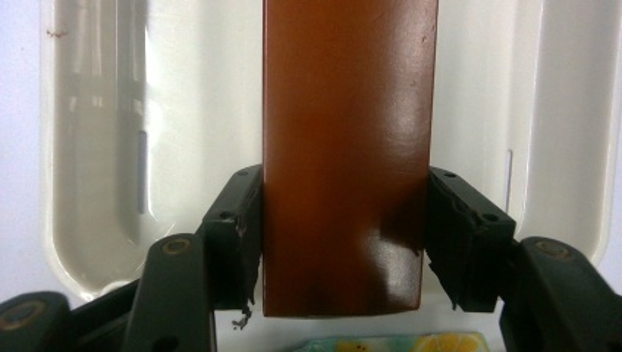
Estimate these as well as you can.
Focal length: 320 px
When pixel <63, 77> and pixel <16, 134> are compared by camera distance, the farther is pixel <16, 134>.
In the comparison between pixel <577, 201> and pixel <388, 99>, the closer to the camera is pixel <388, 99>.
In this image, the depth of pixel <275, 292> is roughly 8.4 centimetres.
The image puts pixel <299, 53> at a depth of 7.8 centimetres.
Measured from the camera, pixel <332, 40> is 7.8 centimetres away.
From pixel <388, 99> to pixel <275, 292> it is 5.8 centimetres.
